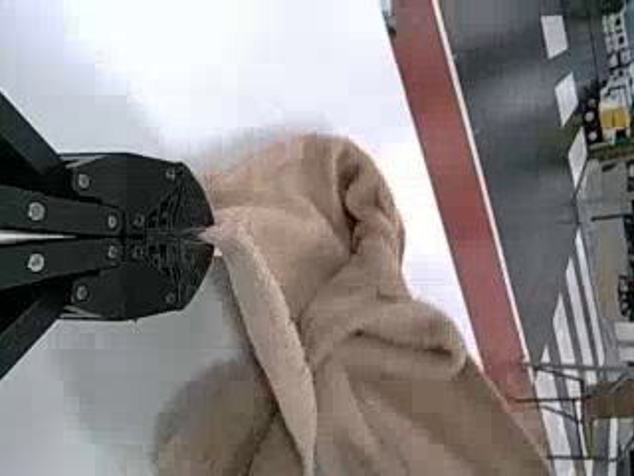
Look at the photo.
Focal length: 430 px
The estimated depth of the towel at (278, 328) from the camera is 288mm.
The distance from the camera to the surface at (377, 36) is 467mm.
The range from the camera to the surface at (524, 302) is 3401mm.
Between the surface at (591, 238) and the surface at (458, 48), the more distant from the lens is the surface at (591, 238).
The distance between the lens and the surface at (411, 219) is 480mm.
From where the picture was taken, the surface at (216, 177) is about 290mm away.
